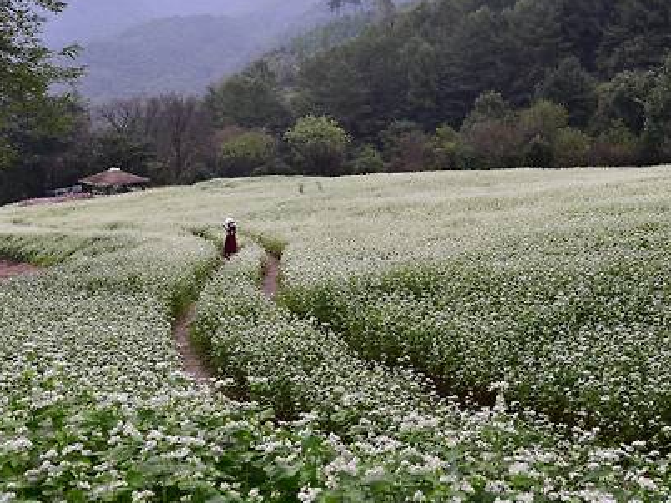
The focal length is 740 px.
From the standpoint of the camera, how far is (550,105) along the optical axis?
71.9m

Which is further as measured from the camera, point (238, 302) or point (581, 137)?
point (581, 137)

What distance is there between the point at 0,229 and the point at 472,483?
41.4m

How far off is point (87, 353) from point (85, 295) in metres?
9.25

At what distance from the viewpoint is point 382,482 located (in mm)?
4295

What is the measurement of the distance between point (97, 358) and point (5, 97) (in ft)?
46.8

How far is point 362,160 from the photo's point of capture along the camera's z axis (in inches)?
3016

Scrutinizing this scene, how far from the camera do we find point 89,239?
32.9 meters

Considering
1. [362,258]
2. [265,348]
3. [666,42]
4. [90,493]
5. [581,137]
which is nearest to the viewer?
[90,493]

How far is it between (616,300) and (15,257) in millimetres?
27829

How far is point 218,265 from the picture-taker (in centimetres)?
2544

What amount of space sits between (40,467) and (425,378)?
8.02 m

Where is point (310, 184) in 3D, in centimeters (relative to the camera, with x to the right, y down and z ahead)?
(-180, -493, 5427)

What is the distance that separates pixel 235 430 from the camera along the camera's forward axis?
5.61 m

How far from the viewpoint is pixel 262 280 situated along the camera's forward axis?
75.4 feet

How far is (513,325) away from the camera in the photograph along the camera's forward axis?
12519 millimetres

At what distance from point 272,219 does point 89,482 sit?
33.4 m

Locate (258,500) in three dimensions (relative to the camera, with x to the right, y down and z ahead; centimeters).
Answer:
(-47, 153, 451)

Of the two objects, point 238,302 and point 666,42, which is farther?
point 666,42

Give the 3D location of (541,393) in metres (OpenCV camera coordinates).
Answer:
(2.86, 1.97, 10.00)

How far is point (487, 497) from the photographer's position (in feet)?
14.9

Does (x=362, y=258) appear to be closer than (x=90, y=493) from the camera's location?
No

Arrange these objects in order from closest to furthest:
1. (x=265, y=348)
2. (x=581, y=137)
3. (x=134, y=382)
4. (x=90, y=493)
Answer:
(x=90, y=493) → (x=134, y=382) → (x=265, y=348) → (x=581, y=137)
